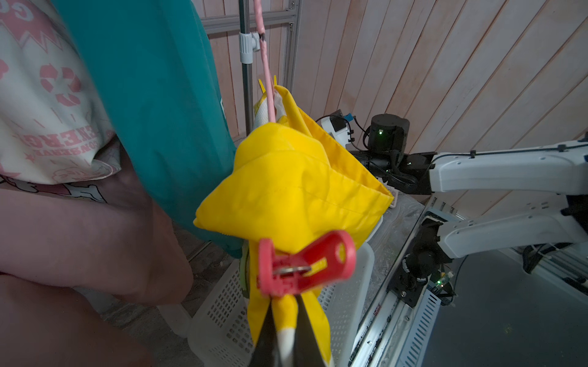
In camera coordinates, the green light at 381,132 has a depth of 40 centimeters.
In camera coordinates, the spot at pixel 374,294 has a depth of 52 centimeters.
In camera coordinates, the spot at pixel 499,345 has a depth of 47 centimeters.
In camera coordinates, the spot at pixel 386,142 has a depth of 41 centimeters.
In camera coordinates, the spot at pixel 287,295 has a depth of 8 centimeters.
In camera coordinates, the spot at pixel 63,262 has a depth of 20 centimeters.
